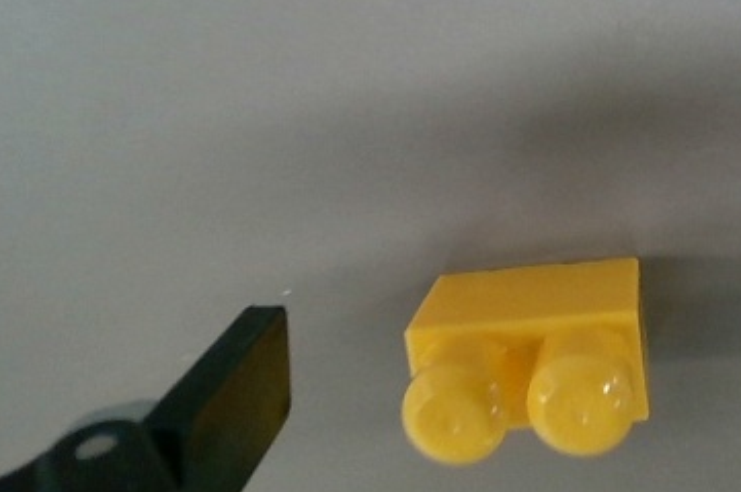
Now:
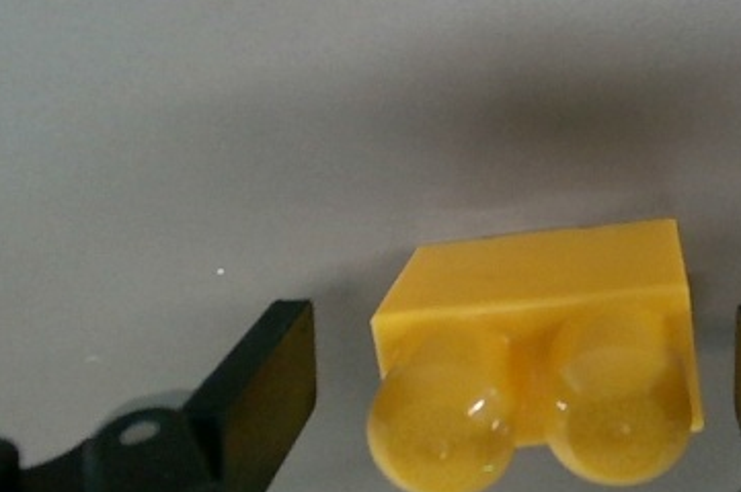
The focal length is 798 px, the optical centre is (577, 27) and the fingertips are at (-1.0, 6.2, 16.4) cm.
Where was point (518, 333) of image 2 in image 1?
[513, 343]
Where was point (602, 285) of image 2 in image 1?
[575, 310]
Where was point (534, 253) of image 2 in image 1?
[527, 284]
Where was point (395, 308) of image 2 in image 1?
[421, 324]
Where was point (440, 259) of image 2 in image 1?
[456, 285]
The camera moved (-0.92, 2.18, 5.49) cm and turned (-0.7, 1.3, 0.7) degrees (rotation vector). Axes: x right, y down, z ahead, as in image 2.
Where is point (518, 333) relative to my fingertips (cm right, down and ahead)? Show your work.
In image 1: (513, 343)
Lens distortion: small
Without the rotation = (513, 343) rotated by (0.7, -1.3, -0.7) degrees = (499, 333)
Parallax in x = 499 - 518 = -19 px
Pixels from centre = 499 - 577 = -78 px
Depth = (focal length × move right - pixels from centre × move ahead) / parallax = (798 × (-0.92) - (-78) × 5.49) / (-19) = (-734.16 - (-428.22)) / (-19) = -305.94 / (-19) = 16.1 cm
Right of the camera = (x - centre x) × depth / focal length = (518 - 577) × 16.1 / 798 = -1.2 cm
Down from the camera = (y - centre y) × depth / focal length = (333 - 27) × 16.1 / 798 = 6.2 cm
Offset = (right, down, depth) - fingertips = (-1.2, 6.2, 16.1) - (-1.0, 6.2, 16.4) = (-0.2, 0.0, -0.3) cm
Between the fingers? yes
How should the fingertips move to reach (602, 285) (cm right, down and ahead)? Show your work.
In image 1: (575, 310)
Lens distortion: small
Without the rotation = (575, 310) rotated by (0.7, -1.3, -0.7) degrees = (560, 299)
Parallax in x = 560 - 602 = -42 px
Pixels from centre = 560 - 577 = -17 px
Depth = (focal length × move right - pixels from centre × move ahead) / parallax = (798 × (-0.92) - (-17) × 5.49) / (-42) = (-734.16 - (-93.33)) / (-42) = -640.83 / (-42) = 15.3 cm
Right of the camera = (x - centre x) × depth / focal length = (602 - 577) × 15.3 / 798 = 0.5 cm
Down from the camera = (y - centre y) × depth / focal length = (285 - 27) × 15.3 / 798 = 4.9 cm
Offset = (right, down, depth) - fingertips = (0.5, 4.9, 15.3) - (-1.0, 6.2, 16.4) = (1.5, -1.3, -1.1) cm
Between the fingers? maybe
